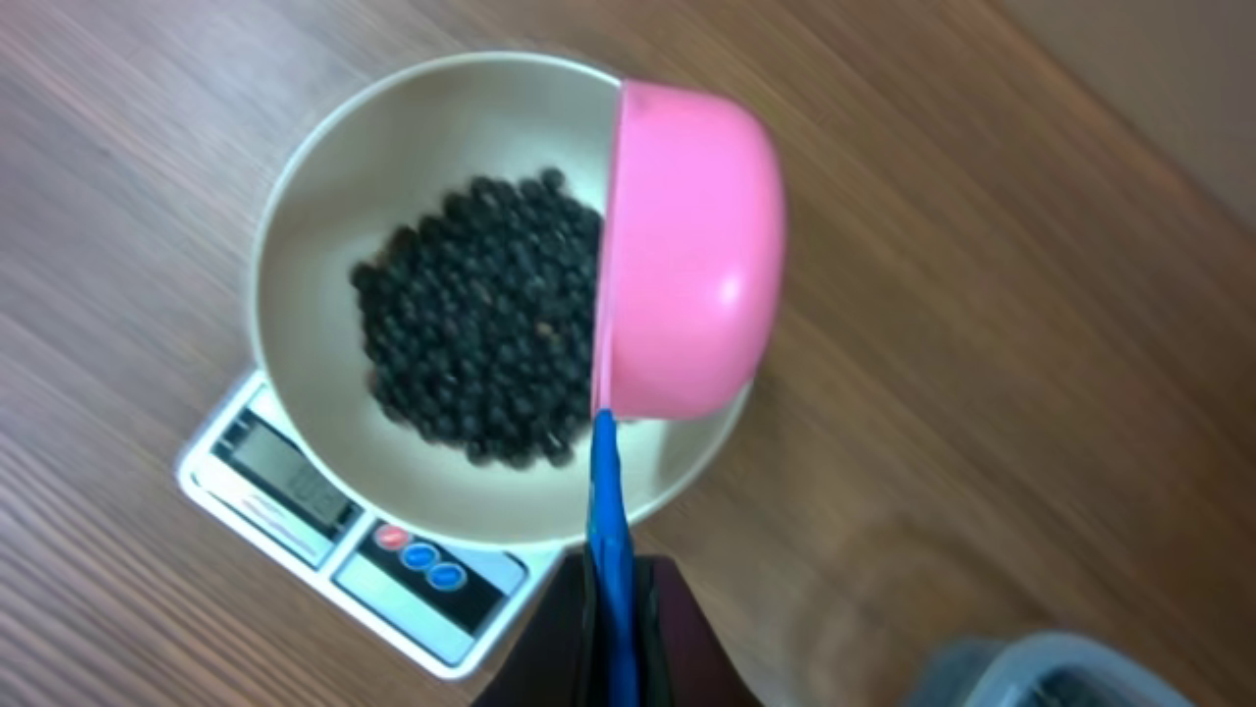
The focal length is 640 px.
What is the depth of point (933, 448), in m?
0.34
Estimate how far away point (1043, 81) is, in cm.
37.7
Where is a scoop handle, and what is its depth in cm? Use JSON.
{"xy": [603, 548], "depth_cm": 8.6}
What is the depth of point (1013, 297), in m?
0.36
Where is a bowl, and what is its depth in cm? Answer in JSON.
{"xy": [499, 114], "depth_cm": 24.5}
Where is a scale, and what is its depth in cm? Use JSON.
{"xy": [438, 596], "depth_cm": 27.5}
